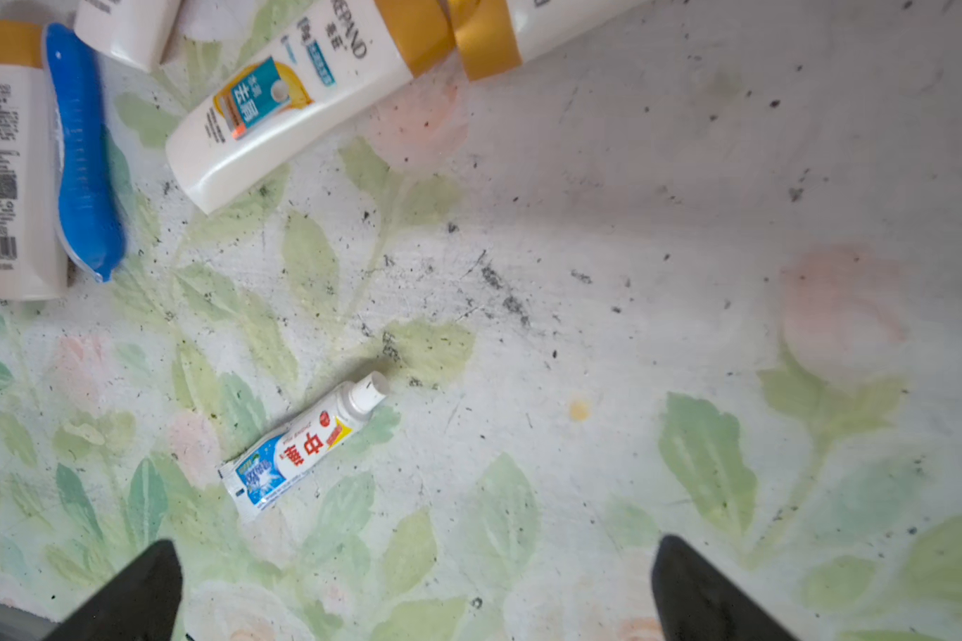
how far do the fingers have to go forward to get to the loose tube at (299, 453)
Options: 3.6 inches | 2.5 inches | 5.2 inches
3.6 inches

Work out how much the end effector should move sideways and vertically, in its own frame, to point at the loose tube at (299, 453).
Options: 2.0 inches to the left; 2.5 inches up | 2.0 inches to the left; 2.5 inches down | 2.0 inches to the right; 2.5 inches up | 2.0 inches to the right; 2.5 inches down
2.0 inches to the left; 2.5 inches down

